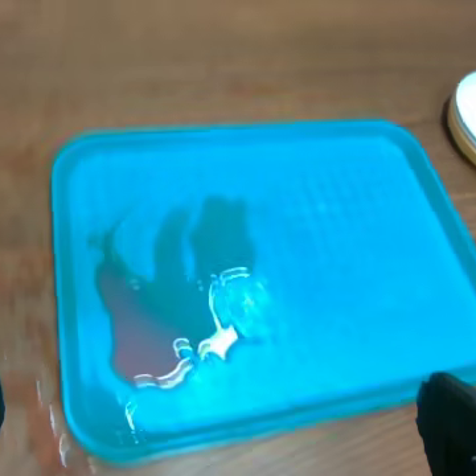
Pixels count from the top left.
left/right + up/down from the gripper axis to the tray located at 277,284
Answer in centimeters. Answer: 6 centimeters to the right, then 14 centimeters down
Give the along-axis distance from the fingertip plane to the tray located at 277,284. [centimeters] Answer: 27 centimeters
